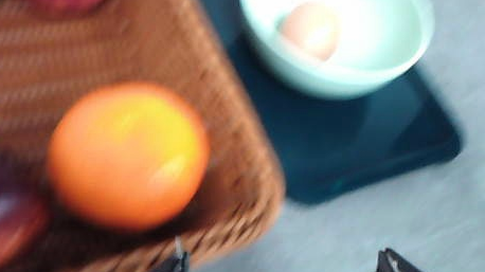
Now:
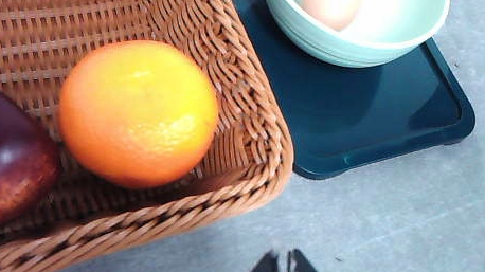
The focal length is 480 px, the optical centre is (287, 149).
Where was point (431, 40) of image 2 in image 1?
[417, 62]
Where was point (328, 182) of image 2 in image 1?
[320, 210]
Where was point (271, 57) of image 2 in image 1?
[259, 88]
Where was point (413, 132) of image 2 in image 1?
[402, 154]
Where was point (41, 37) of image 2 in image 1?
[32, 82]
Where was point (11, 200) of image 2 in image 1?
[5, 251]
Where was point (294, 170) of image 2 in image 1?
[287, 201]
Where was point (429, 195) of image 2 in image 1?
[422, 217]
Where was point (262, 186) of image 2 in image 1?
[253, 222]
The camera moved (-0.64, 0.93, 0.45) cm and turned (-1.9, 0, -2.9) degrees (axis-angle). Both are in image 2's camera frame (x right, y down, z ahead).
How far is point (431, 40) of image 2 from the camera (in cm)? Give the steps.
In image 1: (417, 62)
Lens distortion: small
Without the rotation = (417, 62) rotated by (1.9, 0, 2.9) degrees = (422, 52)
Disparity in y = 52 - 40 = 12 px
Pixels from centre = 52 - 149 = -97 px
Depth = (focal length · move down - pixels from centre · move ahead) / disparity = (480 · 0.93 - (-97) · 0.45) / 12 = (446.4 - (-43.65)) / 12 = 490.05 / 12 = 40.8 cm
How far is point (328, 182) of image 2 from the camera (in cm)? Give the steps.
In image 1: (320, 210)
Lens distortion: small
Without the rotation = (320, 210) rotated by (1.9, 0, 2.9) degrees = (317, 195)
Disparity in y = 195 - 182 = 13 px
Pixels from centre = 195 - 149 = 46 px
Depth = (focal length · move down - pixels from centre · move ahead) / disparity = (480 · 0.93 - 46 · 0.45) / 13 = (446.4 - 20.7) / 13 = 425.7 / 13 = 32.7 cm
